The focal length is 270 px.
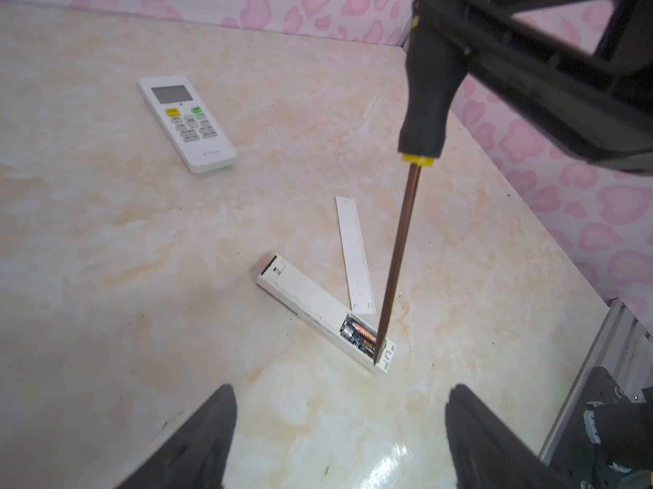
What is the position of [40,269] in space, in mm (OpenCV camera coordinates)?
(-223, 18, 226)

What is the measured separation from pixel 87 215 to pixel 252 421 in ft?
0.728

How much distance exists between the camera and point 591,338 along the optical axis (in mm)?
427

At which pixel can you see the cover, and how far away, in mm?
(356, 254), 337 mm

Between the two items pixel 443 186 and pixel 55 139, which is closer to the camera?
pixel 55 139

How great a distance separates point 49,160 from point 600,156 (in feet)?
1.283

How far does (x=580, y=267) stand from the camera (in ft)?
1.809

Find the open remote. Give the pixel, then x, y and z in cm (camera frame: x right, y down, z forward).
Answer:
[311,296], at (-1.4, 4.7, 26.8)

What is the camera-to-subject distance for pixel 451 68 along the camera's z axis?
95 mm

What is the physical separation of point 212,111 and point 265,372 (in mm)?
308

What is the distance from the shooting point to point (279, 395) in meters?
0.241

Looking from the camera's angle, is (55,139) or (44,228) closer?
(44,228)

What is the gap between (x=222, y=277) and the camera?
27.1cm

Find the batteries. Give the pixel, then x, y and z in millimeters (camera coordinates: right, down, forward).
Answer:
[360,335], at (33, 83, 267)

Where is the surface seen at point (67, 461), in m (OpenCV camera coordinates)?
(-0.165, 0.130, 0.184)

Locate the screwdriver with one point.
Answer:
(396,254)

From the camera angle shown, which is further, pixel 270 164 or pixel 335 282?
pixel 270 164

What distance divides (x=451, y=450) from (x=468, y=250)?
1.246 ft

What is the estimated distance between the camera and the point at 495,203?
1.666 ft

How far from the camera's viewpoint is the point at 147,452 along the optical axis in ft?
0.648

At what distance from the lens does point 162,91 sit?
328 mm

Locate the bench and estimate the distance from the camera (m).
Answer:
(86, 254), 0.242 m
